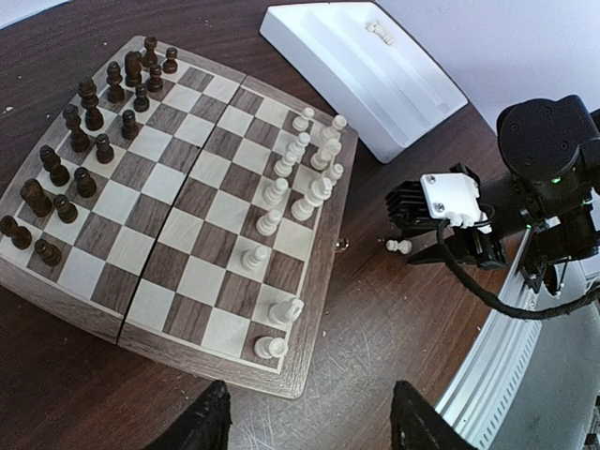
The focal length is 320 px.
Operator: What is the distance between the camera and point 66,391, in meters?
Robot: Maybe 0.170 meters.
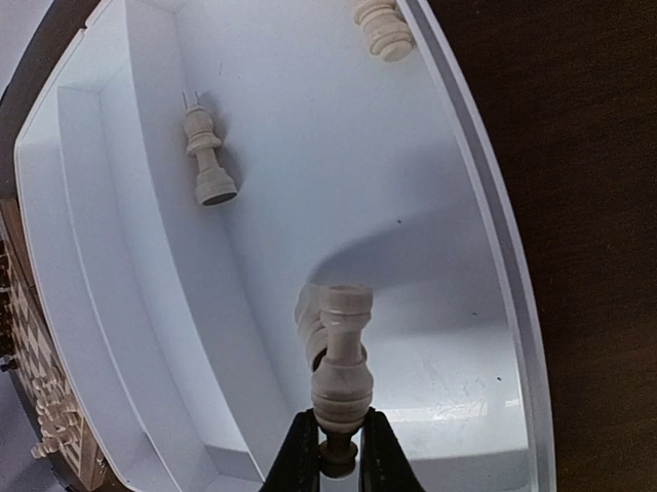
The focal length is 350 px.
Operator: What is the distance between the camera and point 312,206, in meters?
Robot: Maybe 0.123 meters.
